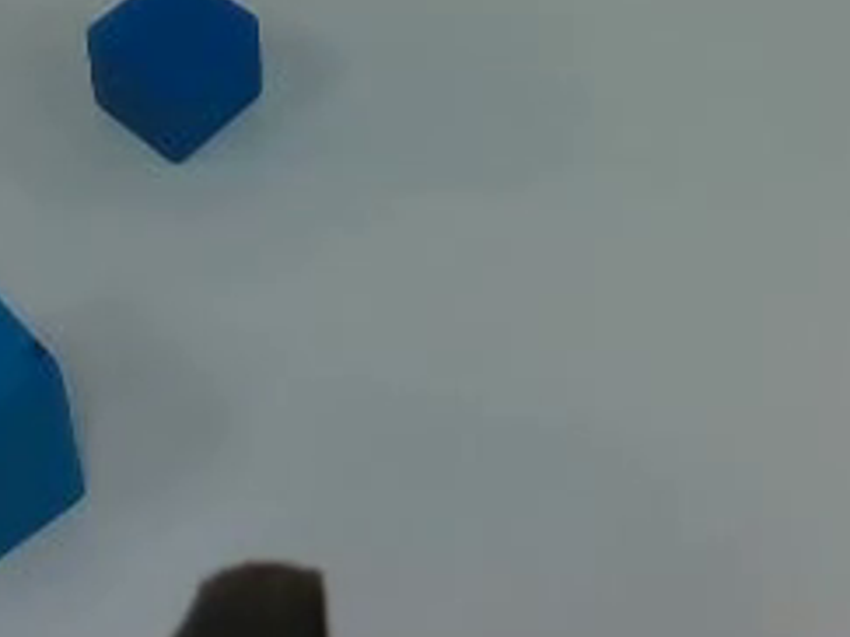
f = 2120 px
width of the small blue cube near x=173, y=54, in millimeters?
40
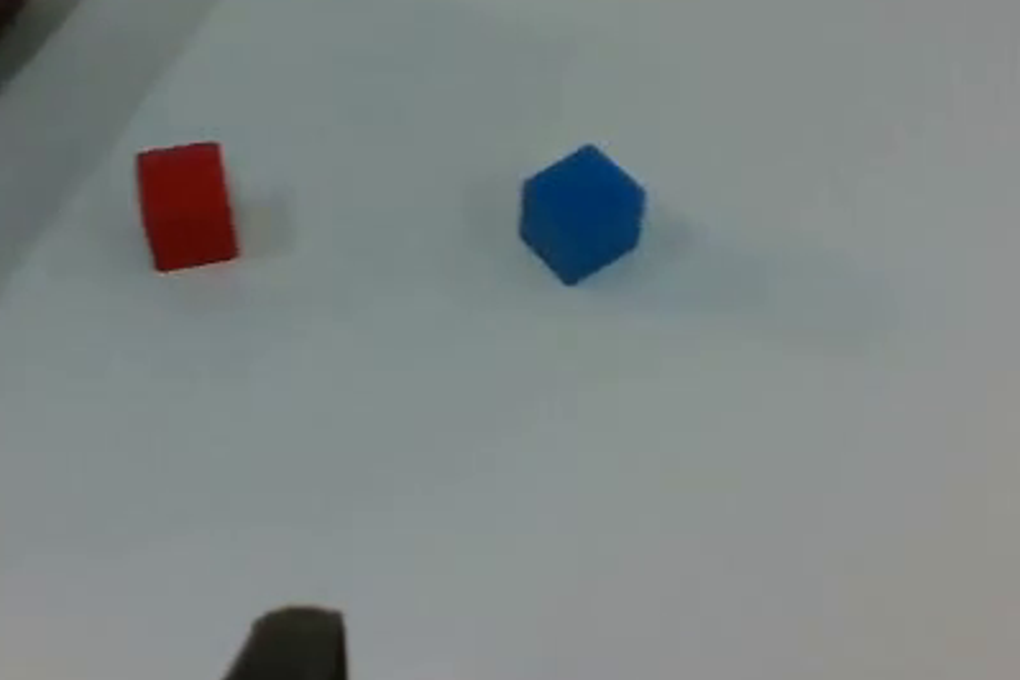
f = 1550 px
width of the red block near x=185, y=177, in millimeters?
28
